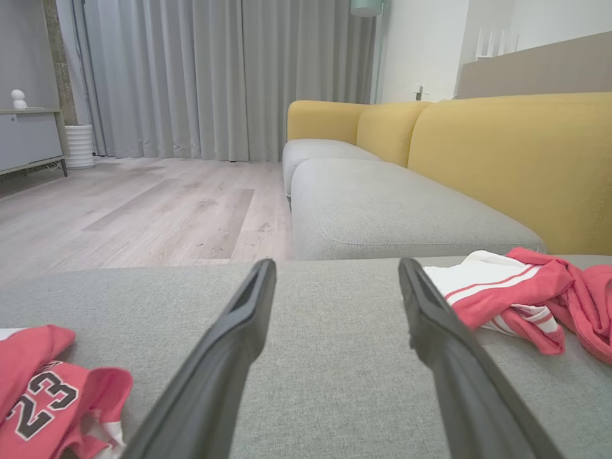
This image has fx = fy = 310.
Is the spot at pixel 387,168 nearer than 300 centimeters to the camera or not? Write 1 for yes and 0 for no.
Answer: 1
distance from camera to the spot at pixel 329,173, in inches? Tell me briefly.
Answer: The spot at pixel 329,173 is at a depth of 46.7 inches.
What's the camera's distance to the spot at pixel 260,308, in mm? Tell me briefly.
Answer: The spot at pixel 260,308 has a depth from the camera of 81 millimeters.
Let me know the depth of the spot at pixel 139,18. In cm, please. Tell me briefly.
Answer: The depth of the spot at pixel 139,18 is 314.1 centimeters.
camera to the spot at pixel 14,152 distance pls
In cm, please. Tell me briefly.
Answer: From the viewpoint of this photo, the spot at pixel 14,152 is 202.0 centimeters away.
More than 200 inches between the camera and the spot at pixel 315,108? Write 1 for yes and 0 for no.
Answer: 0
